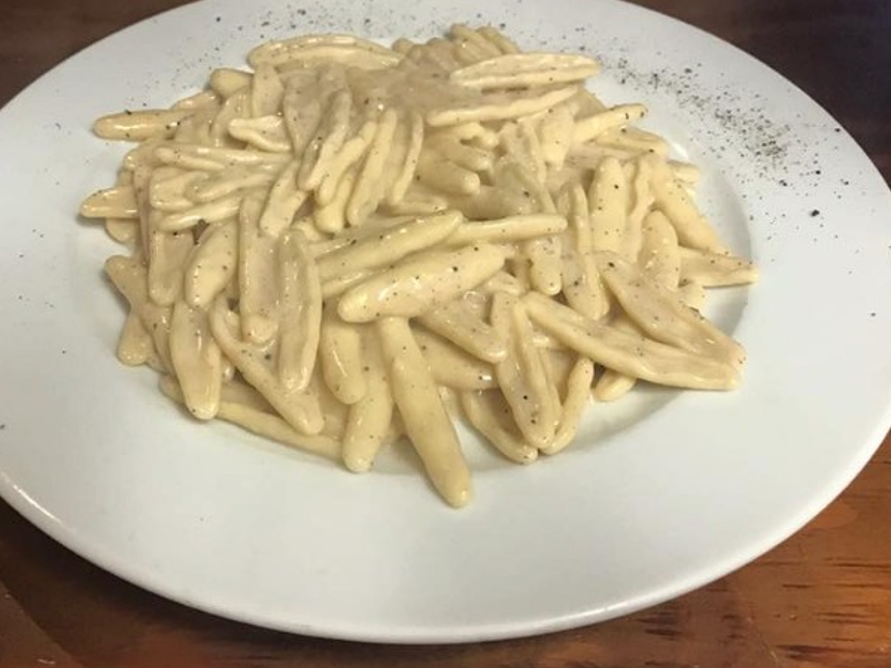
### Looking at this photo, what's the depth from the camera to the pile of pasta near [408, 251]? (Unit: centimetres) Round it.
about 50 cm

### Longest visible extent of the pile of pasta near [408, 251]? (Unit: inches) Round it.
about 8 in

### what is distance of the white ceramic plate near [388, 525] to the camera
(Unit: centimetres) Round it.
about 44 cm

